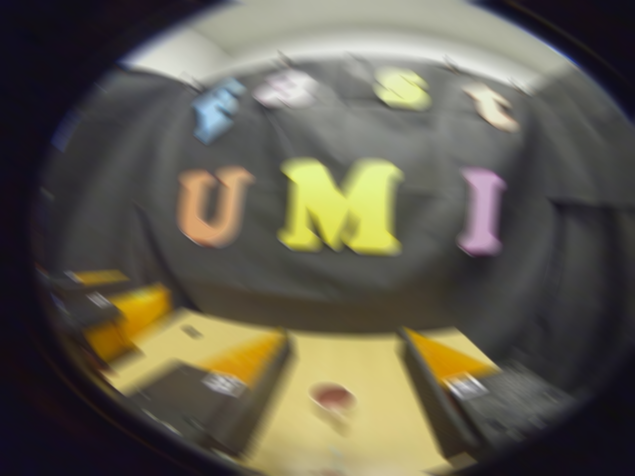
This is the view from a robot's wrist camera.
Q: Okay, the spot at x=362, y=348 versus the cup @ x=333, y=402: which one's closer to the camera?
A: the cup @ x=333, y=402
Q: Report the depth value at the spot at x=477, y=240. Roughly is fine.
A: about 22 inches
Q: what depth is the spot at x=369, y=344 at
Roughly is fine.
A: about 24 inches
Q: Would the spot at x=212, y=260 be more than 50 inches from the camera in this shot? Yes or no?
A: no
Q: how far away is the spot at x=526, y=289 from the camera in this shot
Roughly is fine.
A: about 20 inches
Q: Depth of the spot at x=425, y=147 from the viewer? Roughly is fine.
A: about 25 inches
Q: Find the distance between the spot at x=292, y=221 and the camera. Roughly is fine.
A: about 27 inches
